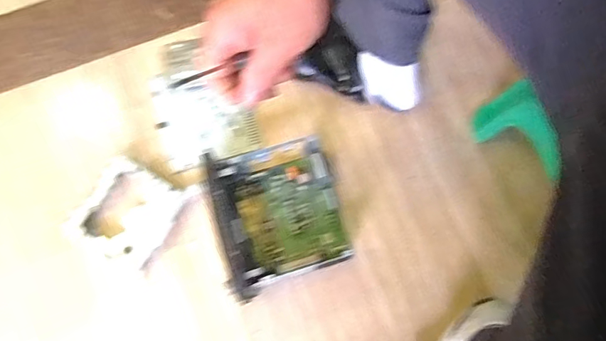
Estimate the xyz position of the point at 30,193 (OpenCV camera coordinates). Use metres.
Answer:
(-0.445, 0.039, 0.776)

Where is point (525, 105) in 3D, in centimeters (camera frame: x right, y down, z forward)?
(31.9, -9.2, 62.4)

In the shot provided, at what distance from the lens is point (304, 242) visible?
0.696 m

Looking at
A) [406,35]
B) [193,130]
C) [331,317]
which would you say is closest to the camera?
[406,35]

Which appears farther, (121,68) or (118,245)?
(121,68)

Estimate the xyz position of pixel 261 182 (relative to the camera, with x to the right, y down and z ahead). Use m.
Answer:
(-0.065, 0.020, 0.725)

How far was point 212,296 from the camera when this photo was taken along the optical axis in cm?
70.7

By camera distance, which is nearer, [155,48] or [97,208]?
[97,208]

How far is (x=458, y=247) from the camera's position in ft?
2.269

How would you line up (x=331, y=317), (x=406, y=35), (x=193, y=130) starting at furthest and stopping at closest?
(x=193, y=130)
(x=331, y=317)
(x=406, y=35)

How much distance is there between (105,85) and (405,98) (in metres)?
0.513

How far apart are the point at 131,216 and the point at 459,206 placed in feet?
1.716

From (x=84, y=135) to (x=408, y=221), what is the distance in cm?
56.3

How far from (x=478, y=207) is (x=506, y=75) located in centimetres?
23.7

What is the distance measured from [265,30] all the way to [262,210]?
0.441 meters

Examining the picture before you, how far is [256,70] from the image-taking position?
32.6 cm

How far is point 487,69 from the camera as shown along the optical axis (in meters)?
0.762

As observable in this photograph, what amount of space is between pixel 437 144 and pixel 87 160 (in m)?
0.594

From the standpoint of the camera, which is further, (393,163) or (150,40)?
(150,40)

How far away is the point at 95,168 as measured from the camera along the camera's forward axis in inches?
31.21

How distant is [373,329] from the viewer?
0.670 m

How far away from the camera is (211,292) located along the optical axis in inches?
27.84

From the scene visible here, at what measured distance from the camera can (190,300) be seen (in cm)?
71.8
